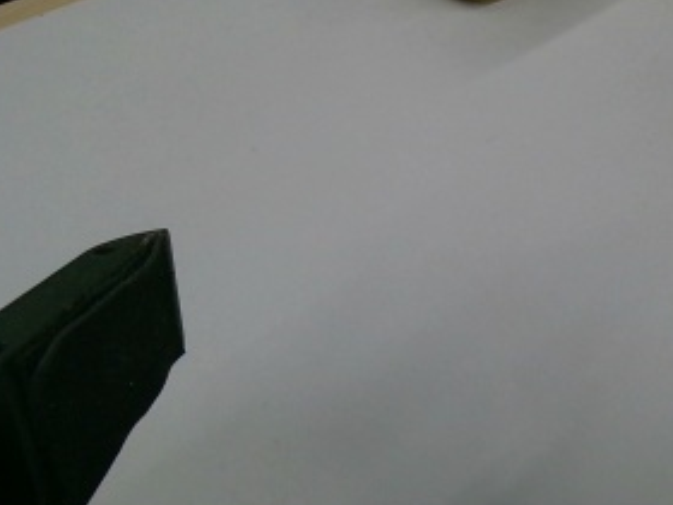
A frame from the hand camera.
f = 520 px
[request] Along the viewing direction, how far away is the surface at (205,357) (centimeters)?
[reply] From the lens, the surface at (205,357) is about 18.6 centimeters away.
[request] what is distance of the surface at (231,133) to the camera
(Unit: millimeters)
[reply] The surface at (231,133) lies at roughly 261 millimeters from the camera.
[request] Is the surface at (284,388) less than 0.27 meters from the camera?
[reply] Yes.
